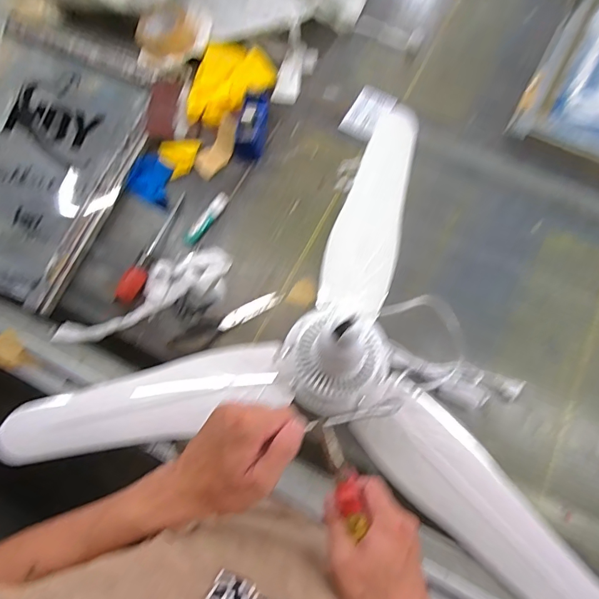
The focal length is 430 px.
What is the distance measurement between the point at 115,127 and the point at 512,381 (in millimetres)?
842

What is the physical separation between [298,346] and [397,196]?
0.346 m

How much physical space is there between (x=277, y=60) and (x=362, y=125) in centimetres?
22.8

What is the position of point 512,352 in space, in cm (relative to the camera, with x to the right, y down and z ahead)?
(35.9, 8.9, 72.5)

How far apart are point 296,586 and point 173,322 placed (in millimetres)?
491

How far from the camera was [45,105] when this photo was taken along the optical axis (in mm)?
834

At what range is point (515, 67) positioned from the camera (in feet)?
2.895

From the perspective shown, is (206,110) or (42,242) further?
(206,110)

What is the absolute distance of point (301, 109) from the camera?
867 mm

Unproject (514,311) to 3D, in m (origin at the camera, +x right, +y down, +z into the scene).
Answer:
(0.372, 0.021, 0.744)

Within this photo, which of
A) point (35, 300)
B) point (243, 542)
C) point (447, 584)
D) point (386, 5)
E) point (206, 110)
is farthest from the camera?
point (386, 5)

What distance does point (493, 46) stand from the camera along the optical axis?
906 millimetres

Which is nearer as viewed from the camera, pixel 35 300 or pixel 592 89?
pixel 35 300

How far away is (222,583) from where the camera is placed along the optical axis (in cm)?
28.4

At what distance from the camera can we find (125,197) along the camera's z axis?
0.790 metres

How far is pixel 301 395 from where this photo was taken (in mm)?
649

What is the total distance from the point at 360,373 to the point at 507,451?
0.850 feet

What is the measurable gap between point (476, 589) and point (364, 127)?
793 millimetres

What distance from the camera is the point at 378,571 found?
1.128 feet

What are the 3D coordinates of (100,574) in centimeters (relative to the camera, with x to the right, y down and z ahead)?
(-11.7, 16.2, 25.3)

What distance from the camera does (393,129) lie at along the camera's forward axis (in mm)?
809

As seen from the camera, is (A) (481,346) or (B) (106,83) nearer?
(A) (481,346)

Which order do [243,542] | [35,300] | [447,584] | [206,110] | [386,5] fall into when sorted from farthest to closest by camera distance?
[386,5] > [206,110] > [35,300] > [447,584] > [243,542]
